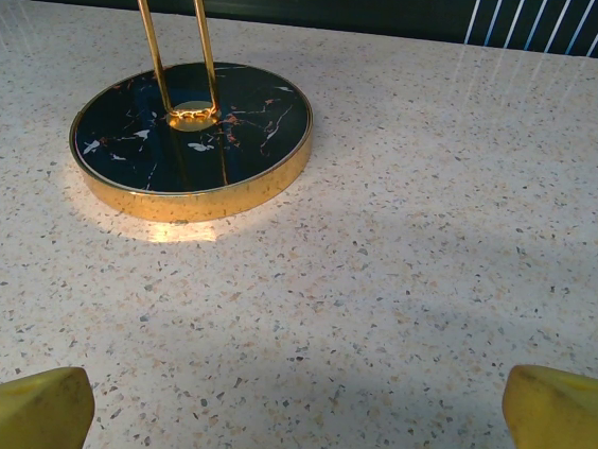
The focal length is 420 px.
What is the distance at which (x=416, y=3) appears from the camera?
1.303 feet

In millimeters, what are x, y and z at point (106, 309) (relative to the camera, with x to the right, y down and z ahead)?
(-91, 40, 193)

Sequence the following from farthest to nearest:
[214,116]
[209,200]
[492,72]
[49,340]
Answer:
[492,72], [214,116], [209,200], [49,340]

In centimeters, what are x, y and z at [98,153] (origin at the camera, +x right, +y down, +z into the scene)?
(-11.9, -4.2, 24.3)

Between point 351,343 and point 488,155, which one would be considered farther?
point 488,155

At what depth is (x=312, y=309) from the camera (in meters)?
0.196

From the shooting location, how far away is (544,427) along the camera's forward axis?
0.080 meters

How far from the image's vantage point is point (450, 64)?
371 millimetres

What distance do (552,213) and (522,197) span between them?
0.062 feet

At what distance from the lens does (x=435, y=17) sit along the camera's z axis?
402 mm

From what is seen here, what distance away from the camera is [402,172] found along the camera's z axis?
0.874 feet

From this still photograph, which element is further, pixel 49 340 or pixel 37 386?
pixel 49 340

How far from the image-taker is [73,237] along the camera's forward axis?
22.4 centimetres

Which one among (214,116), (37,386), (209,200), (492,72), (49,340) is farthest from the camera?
(492,72)

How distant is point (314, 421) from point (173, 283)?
9.4 centimetres

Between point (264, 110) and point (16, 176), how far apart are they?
0.537 ft

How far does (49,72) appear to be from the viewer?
1.156ft

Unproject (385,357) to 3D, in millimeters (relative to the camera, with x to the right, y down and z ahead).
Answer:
(38, 58, 180)

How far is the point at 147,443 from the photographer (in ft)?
0.504

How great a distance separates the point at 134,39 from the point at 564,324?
416 millimetres

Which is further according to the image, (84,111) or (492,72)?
(492,72)

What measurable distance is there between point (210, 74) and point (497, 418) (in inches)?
9.07

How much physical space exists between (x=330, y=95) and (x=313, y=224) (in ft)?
0.466
